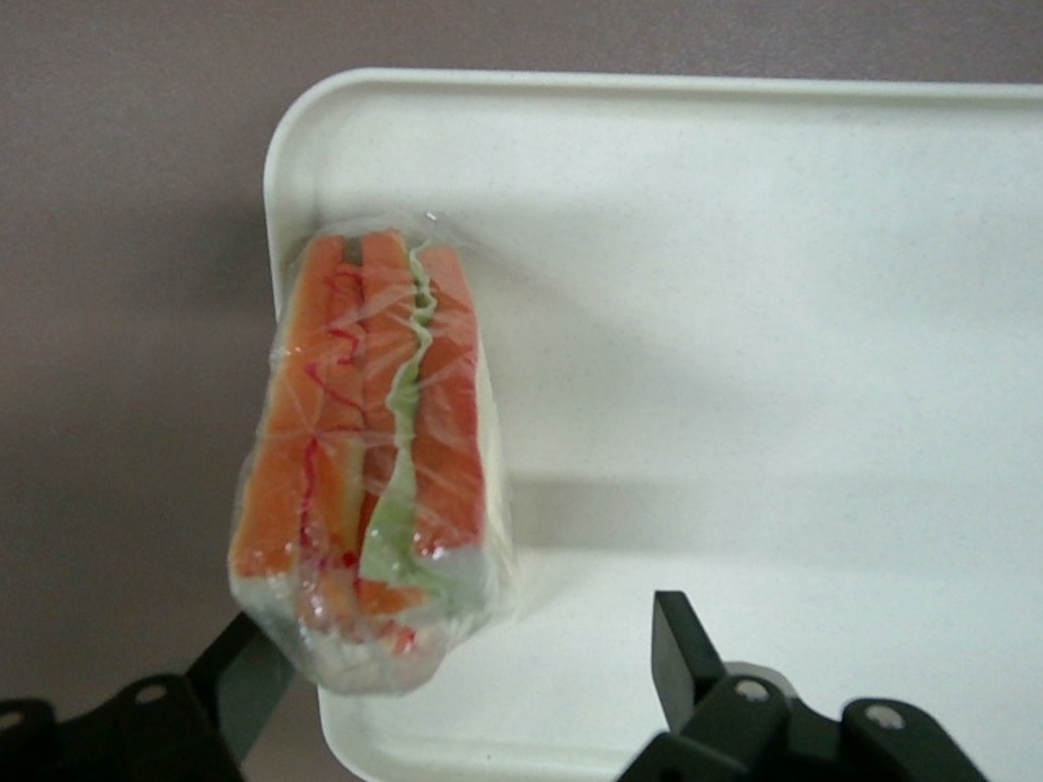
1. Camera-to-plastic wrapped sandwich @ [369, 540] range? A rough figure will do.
12 centimeters
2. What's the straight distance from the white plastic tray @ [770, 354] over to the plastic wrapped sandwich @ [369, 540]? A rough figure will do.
14 centimeters
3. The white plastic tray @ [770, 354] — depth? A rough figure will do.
20 centimeters
